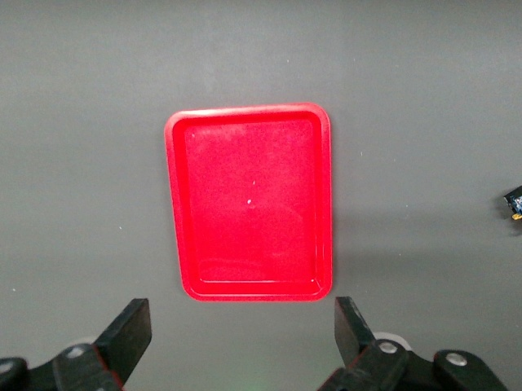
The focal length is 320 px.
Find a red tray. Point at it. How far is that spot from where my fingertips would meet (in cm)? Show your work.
Where the fingertips would meet: at (243, 318), depth ≈ 16.4 cm
Red tray: at (250, 167), depth ≈ 53.7 cm
Ahead = object depth - fingertip depth = 53.7 - 16.4 = 37.3 cm
Right of the fingertips ≈ -1.1 cm
Down from the fingertips ≈ -11.6 cm
Distance = √(ahead² + right² + down²) = √(37.3² + (-1.1)² + (-11.6)²) = 39.1 cm
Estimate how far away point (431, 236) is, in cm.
53.3
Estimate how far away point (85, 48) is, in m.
0.522
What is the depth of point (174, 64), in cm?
51.3
